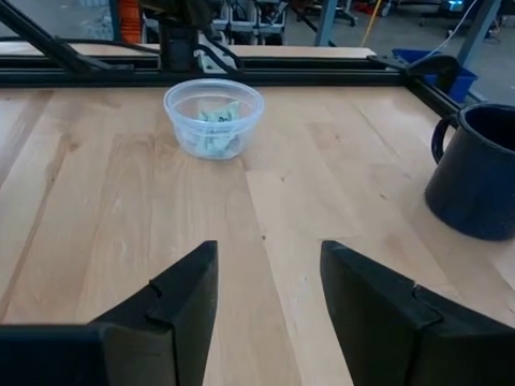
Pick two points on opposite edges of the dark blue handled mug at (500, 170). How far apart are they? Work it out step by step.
Physical size ~ 12.5 cm
Endpoints: (490, 239), (511, 107)
Apparent size = sqrt((511 - 490)**2 + (239 - 107)**2) = 134 px
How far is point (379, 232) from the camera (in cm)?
30.5
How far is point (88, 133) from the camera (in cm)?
39.3
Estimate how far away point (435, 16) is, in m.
3.736
